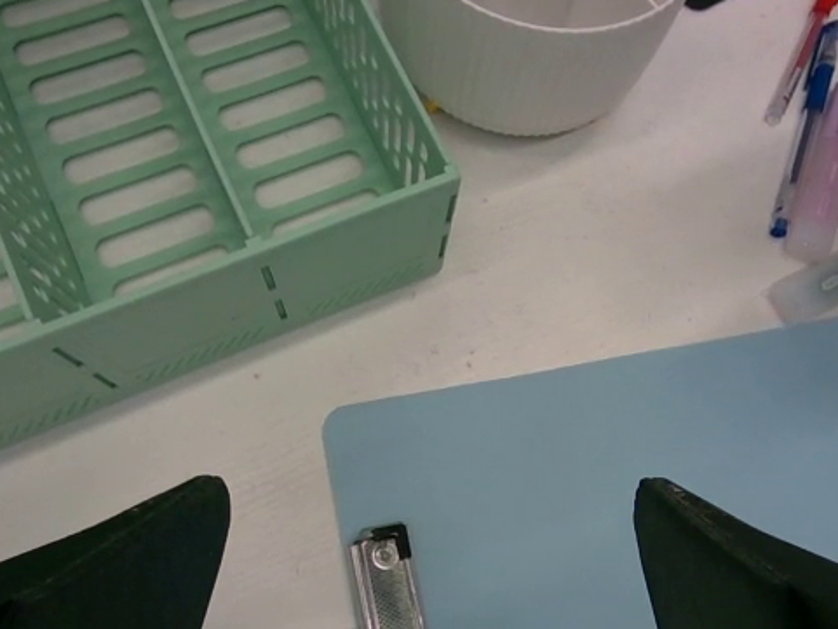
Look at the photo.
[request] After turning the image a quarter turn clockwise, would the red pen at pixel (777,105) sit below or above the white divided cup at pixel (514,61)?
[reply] below
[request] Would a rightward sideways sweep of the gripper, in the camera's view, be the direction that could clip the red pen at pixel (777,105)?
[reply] yes
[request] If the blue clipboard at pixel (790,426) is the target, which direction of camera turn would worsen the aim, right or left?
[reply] left
